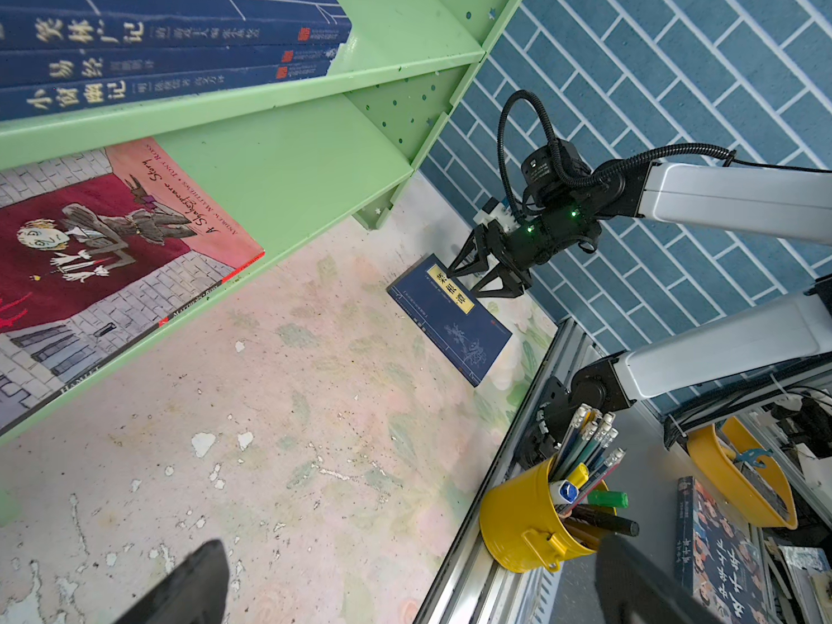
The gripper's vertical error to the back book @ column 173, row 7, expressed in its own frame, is 11.9 cm up.
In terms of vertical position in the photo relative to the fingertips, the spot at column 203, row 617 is further down.
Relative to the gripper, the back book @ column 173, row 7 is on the left.
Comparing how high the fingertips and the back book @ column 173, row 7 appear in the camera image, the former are lower.
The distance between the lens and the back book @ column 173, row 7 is 11.3 cm.
